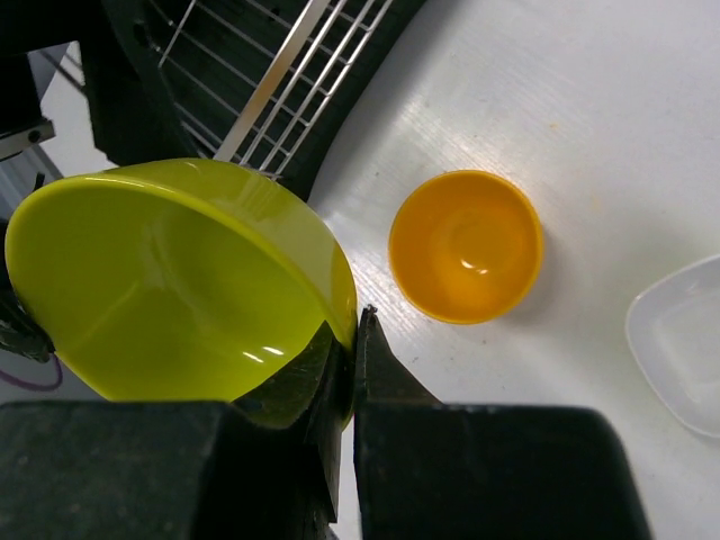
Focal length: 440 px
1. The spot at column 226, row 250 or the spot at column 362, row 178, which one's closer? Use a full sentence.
Looking at the spot at column 362, row 178 and the spot at column 226, row 250, the camera sits closer to the spot at column 226, row 250.
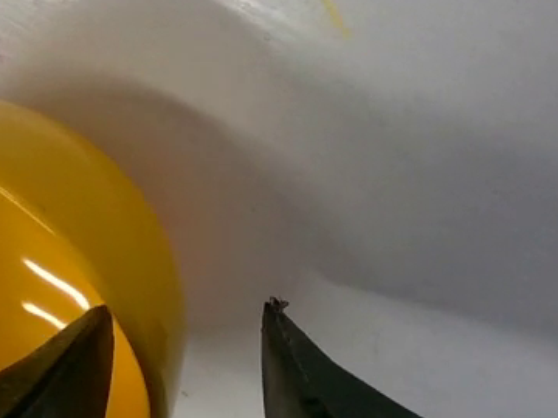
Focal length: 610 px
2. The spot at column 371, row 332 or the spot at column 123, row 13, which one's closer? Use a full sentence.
Looking at the spot at column 123, row 13 and the spot at column 371, row 332, the camera sits closer to the spot at column 123, row 13.
